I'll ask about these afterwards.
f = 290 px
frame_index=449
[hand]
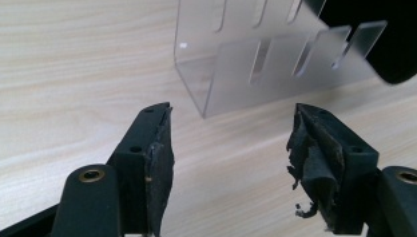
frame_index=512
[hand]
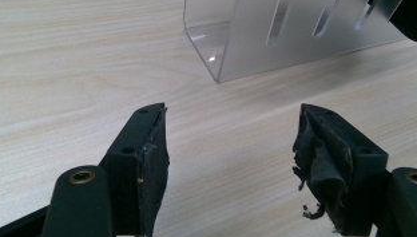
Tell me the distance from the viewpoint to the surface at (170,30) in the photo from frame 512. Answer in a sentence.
The range from the camera to the surface at (170,30) in the photo from frame 512 is 0.232 m.
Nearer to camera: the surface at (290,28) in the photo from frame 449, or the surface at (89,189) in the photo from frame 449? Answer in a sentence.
Of the surface at (290,28) in the photo from frame 449 and the surface at (89,189) in the photo from frame 449, the camera is closer to the surface at (89,189) in the photo from frame 449.
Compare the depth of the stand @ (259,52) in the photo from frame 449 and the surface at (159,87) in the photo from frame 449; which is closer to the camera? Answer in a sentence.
Comparing the stand @ (259,52) in the photo from frame 449 and the surface at (159,87) in the photo from frame 449, the smaller distance from the camera belongs to the stand @ (259,52) in the photo from frame 449.
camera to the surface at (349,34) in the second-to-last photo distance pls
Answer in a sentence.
The distance between the lens and the surface at (349,34) in the second-to-last photo is 0.210 m.
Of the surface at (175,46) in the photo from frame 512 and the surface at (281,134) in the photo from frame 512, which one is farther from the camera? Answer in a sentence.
Between the surface at (281,134) in the photo from frame 512 and the surface at (175,46) in the photo from frame 512, the object deeper in the scene is the surface at (175,46) in the photo from frame 512.
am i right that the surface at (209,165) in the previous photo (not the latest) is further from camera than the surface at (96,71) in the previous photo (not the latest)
No.
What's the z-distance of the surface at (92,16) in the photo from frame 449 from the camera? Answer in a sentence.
Looking through the camera, the surface at (92,16) in the photo from frame 449 is about 0.275 m away.
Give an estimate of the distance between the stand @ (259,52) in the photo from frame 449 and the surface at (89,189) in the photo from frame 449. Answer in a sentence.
The stand @ (259,52) in the photo from frame 449 and the surface at (89,189) in the photo from frame 449 sit about 0.151 m from each other.
